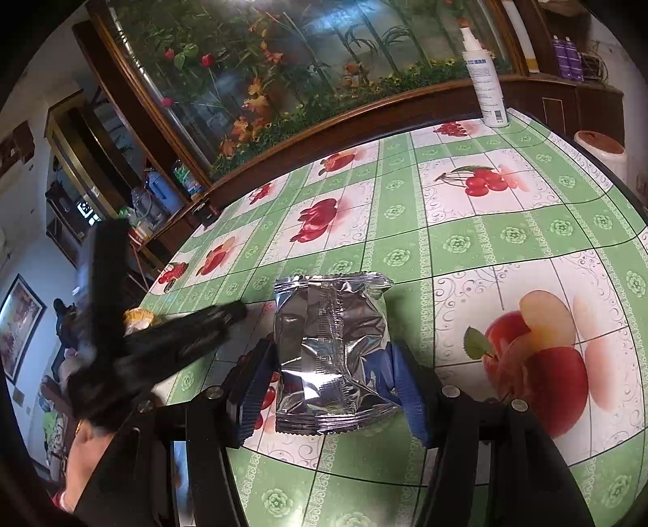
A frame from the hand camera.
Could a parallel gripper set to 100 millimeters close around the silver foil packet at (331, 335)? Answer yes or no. yes
